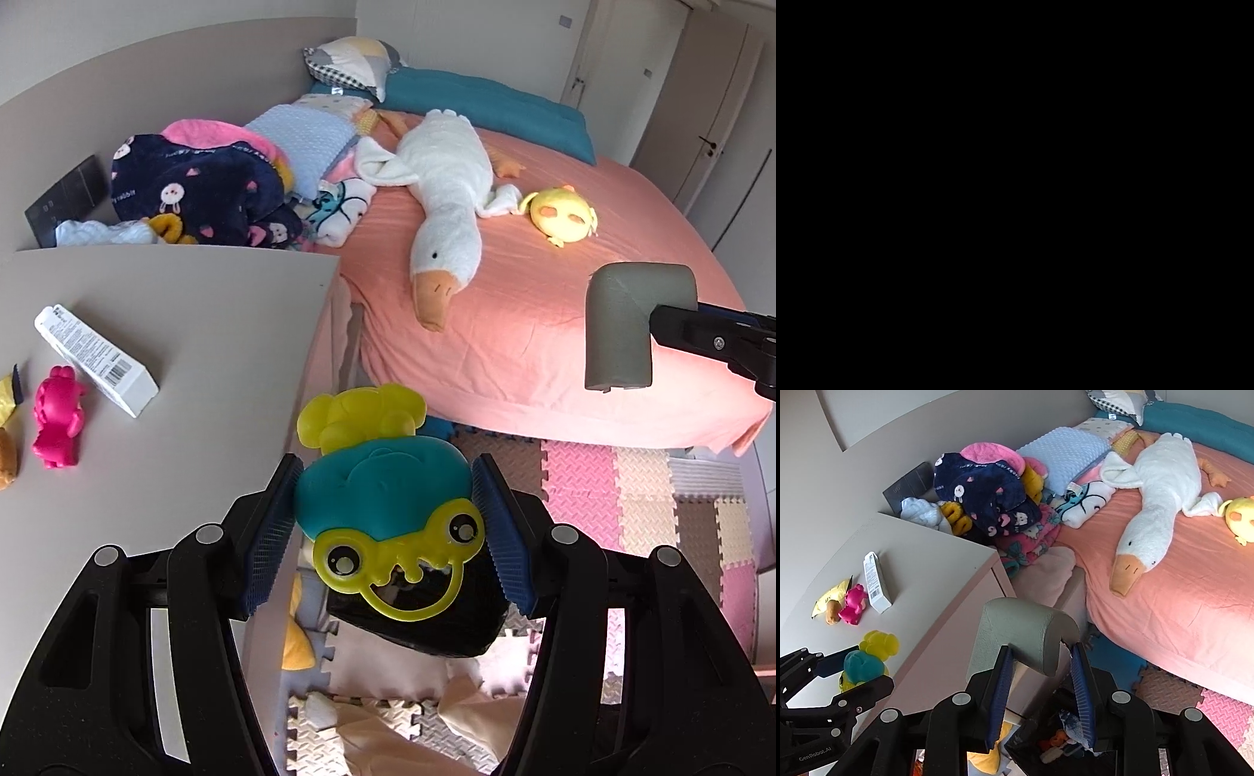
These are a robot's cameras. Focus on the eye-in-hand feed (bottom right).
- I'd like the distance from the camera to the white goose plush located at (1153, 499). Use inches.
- About 24.8 inches.
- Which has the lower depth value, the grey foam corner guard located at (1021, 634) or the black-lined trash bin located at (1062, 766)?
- Closer: the grey foam corner guard
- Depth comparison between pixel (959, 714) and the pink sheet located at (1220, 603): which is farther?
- The pink sheet located at (1220, 603) is deeper.
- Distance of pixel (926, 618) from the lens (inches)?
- I'd estimate 12.0 inches.
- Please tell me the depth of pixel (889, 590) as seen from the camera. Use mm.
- 364 millimetres.
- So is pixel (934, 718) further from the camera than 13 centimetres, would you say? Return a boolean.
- false
